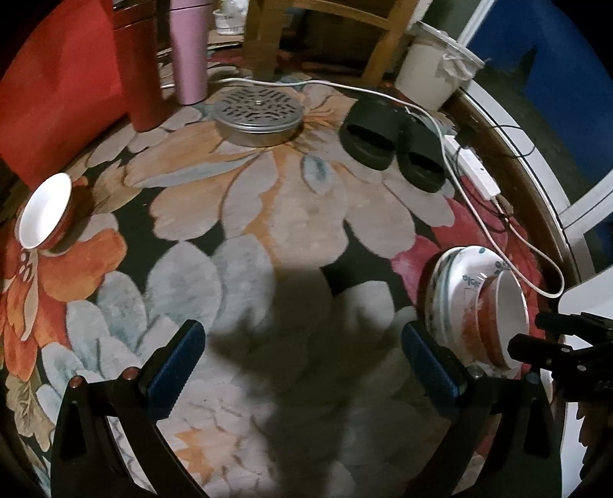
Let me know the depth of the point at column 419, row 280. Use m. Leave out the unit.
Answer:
0.275
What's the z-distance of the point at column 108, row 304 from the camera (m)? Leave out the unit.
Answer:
0.179
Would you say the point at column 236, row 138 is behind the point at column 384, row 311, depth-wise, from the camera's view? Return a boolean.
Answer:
True
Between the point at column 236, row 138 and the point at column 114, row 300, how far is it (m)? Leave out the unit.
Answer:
0.254
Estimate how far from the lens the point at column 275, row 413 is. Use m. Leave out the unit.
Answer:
0.182
